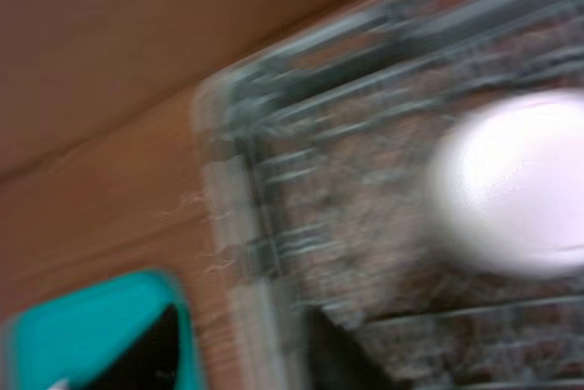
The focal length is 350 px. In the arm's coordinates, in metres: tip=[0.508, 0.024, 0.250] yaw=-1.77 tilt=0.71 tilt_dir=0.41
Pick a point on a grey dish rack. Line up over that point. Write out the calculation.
Grey dish rack: at (327, 114)
Spot straight below the gripper: (366, 266)
Gap right in the image ≈ -0.030 m
Gap up in the image ≈ 0.143 m
Image right, in the arm's axes = (cos(yaw), sin(yaw)) = (cos(-1.77), sin(-1.77)) = (-0.198, -0.980)
Image up, in the arm's axes = (-sin(yaw), cos(yaw)) = (0.980, -0.198)
Move = gap right × image right + gap up × image up = -0.030 × (-0.198, -0.980) + 0.143 × (0.980, -0.198) = (0.146, 0.001) m
New position = tip + move = (0.508, 0.024) + (0.146, 0.001) = (0.654, 0.025) m
Distance to move = √(0.146² + 0.001²) = 0.146 m
Lined up before the move (within 0.02 m)? 0.146 ≥ 0.02, so no
